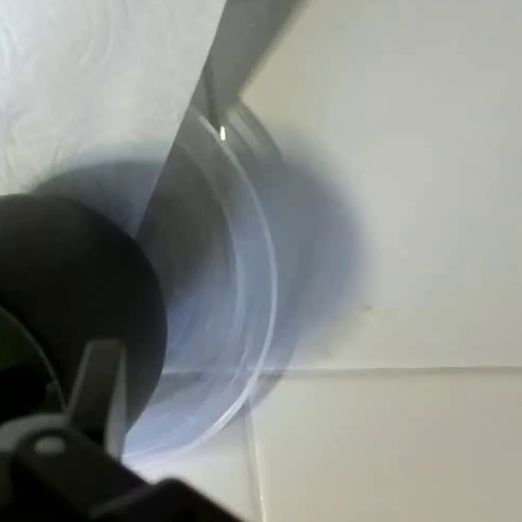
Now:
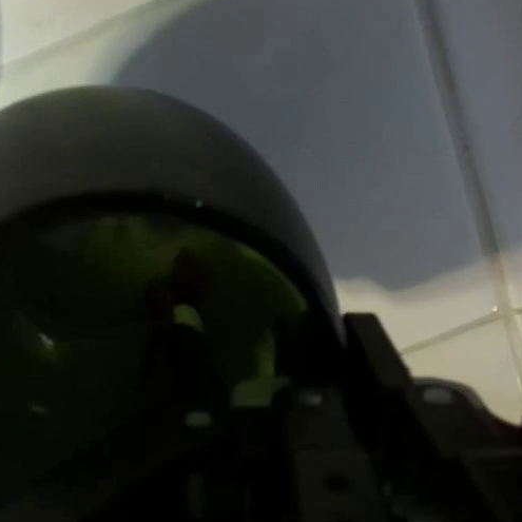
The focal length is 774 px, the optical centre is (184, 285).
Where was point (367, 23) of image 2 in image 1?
out of view
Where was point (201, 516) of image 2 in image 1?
on the gripper
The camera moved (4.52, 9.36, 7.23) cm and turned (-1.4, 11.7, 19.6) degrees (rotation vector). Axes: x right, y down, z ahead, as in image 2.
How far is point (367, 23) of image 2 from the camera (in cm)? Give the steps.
In image 1: out of view, so can't triangulate
Depth ≈ 25.2 cm
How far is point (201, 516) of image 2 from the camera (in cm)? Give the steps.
In image 1: it moves with the camera, so can't triangulate
Depth ≈ 12.1 cm
